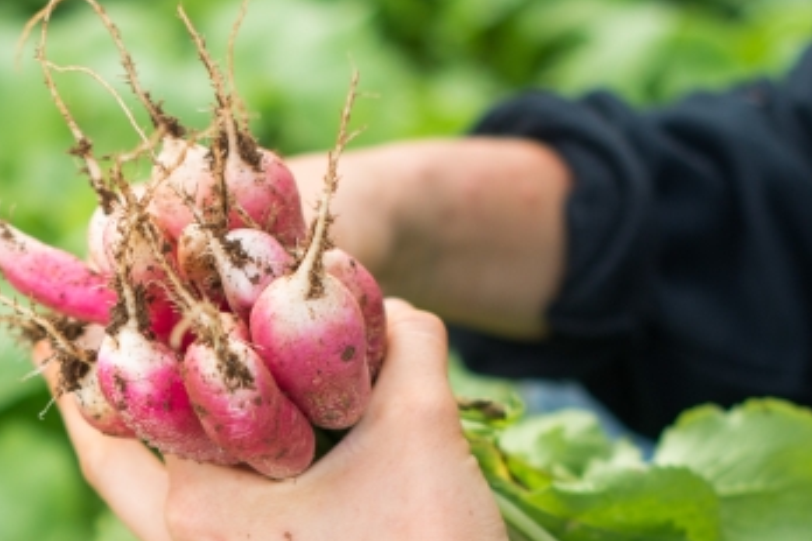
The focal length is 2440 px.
Roughly how long would you say the pink radish located at x=318, y=322 is? Give it in centimetres. Leave out the unit.
10.2

Exceeds 2cm in width: the pink radish located at x=318, y=322? (Y/N)
Y

